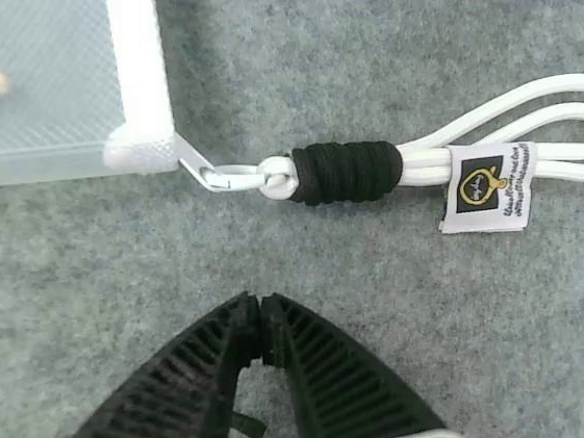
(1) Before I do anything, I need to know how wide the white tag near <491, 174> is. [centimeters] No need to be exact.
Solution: 3 cm
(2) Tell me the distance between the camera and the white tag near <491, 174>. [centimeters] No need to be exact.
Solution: 15 cm
